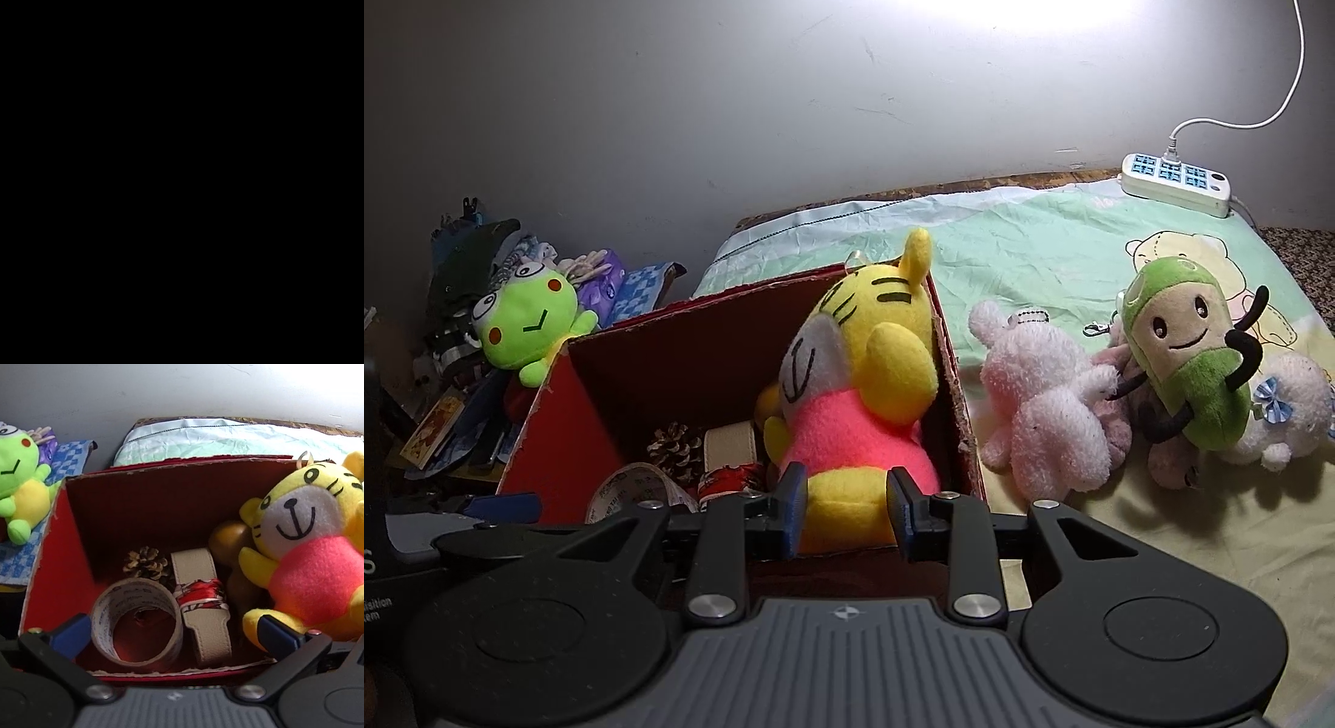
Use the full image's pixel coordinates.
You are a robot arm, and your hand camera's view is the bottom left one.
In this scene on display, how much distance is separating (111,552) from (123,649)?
118mm

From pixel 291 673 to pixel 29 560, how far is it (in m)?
0.401

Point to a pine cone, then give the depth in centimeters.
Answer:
(146, 562), 27.6 centimeters

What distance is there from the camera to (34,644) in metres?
0.080

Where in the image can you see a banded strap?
(200,600)

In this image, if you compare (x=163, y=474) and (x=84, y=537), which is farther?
(x=84, y=537)

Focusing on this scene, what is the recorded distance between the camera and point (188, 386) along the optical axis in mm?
551

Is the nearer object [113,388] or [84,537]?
[84,537]

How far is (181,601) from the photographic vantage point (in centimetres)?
25.6

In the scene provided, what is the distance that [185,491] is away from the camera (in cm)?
26.3

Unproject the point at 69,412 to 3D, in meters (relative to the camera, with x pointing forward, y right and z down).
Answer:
(0.596, -0.306, -0.368)

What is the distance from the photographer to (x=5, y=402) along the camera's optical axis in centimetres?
53.7

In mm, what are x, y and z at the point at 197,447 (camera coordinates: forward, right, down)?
(497, 31, -198)

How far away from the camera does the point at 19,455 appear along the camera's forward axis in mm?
329

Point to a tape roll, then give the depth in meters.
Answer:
(136, 621), 0.270 meters

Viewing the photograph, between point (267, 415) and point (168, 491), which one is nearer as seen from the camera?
point (168, 491)

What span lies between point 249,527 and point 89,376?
0.564m

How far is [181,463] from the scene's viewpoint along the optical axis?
243 millimetres

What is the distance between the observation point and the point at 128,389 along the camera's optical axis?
1.819ft

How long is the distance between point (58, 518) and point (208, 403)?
0.529 m

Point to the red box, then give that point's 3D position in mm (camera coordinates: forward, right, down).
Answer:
[44, 572], at (183, -108, 20)
